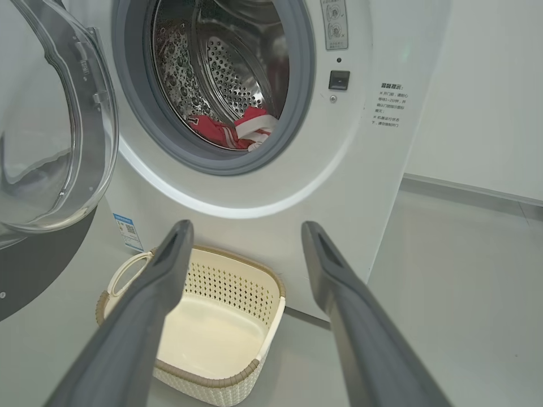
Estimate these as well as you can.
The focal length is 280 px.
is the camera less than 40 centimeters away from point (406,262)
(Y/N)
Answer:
N.
